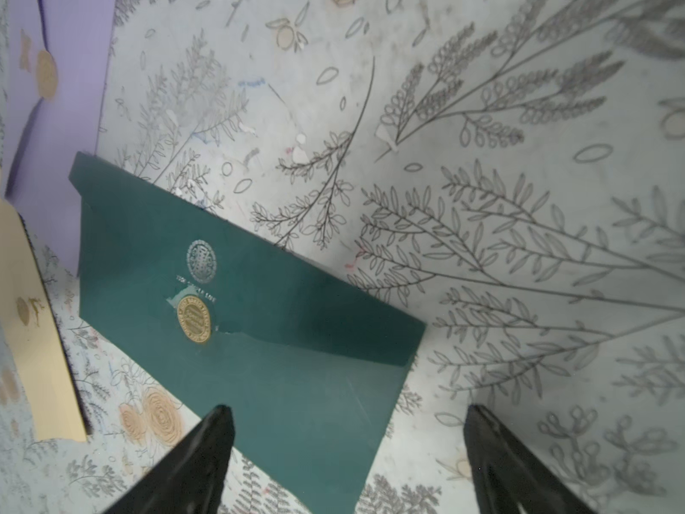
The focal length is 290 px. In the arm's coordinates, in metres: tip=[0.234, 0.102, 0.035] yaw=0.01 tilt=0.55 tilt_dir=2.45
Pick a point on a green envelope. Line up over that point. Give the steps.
Green envelope: at (305, 356)
Spot straight below the gripper: (373, 388)
Offset right in the image ≈ -0.031 m
Offset up in the image ≈ 0.006 m
Image right, in the arm's axes = (cos(yaw), sin(yaw)) = (cos(0.01), sin(0.01)) = (1.000, 0.010)
Image up, in the arm's axes = (-sin(yaw), cos(yaw)) = (-0.010, 1.000)
Move = offset right × image right + offset up × image up = -0.031 × (1.000, 0.010) + 0.006 × (-0.010, 1.000) = (-0.031, 0.006) m
Goal = tip + move = (0.234, 0.102) + (-0.031, 0.006) = (0.203, 0.108) m
Length of the move = √((-0.031)² + 0.006²) = 0.032 m
Already lined up (within 0.02 m)? 0.032 ≥ 0.02, so no
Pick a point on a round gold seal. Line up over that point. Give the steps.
Round gold seal: at (194, 315)
Spot straight below the gripper: (373, 388)
Offset right in the image ≈ -0.101 m
Offset up in the image ≈ 0.014 m
Image right, in the arm's axes = (cos(yaw), sin(yaw)) = (cos(0.01), sin(0.01)) = (1.000, 0.010)
Image up, in the arm's axes = (-sin(yaw), cos(yaw)) = (-0.010, 1.000)
Move = offset right × image right + offset up × image up = -0.101 × (1.000, 0.010) + 0.014 × (-0.010, 1.000) = (-0.101, 0.013) m
Goal = tip + move = (0.234, 0.102) + (-0.101, 0.013) = (0.133, 0.115) m
Length of the move = √((-0.101)² + 0.013²) = 0.102 m
Already lined up (within 0.02 m)? 0.102 ≥ 0.02, so no
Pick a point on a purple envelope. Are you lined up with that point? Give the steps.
Purple envelope: at (51, 129)
Spot straight below the gripper: (373, 388)
Offset right in the image ≈ -0.223 m
Offset up in the image ≈ 0.115 m
Image right, in the arm's axes = (cos(yaw), sin(yaw)) = (cos(0.01), sin(0.01)) = (1.000, 0.010)
Image up, in the arm's axes = (-sin(yaw), cos(yaw)) = (-0.010, 1.000)
Move = offset right × image right + offset up × image up = -0.223 × (1.000, 0.010) + 0.115 × (-0.010, 1.000) = (-0.224, 0.113) m
Goal = tip + move = (0.234, 0.102) + (-0.224, 0.113) = (0.010, 0.215) m
Length of the move = √((-0.224)² + 0.113²) = 0.251 m
Lined up (within 0.02 m)? 0.251 ≥ 0.02, so no
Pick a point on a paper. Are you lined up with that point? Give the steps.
Paper: at (8, 255)
Spot straight below the gripper: (373, 388)
Offset right in the image ≈ -0.336 m
Offset up in the image ≈ 0.031 m
Image right, in the arm's axes = (cos(yaw), sin(yaw)) = (cos(0.01), sin(0.01)) = (1.000, 0.010)
Image up, in the arm's axes = (-sin(yaw), cos(yaw)) = (-0.010, 1.000)
Move = offset right × image right + offset up × image up = -0.336 × (1.000, 0.010) + 0.031 × (-0.010, 1.000) = (-0.336, 0.028) m
Goal = tip + move = (0.234, 0.102) + (-0.336, 0.028) = (-0.102, 0.130) m
Length of the move = √((-0.336)² + 0.028²) = 0.337 m
Lined up (within 0.02 m)? 0.337 ≥ 0.02, so no
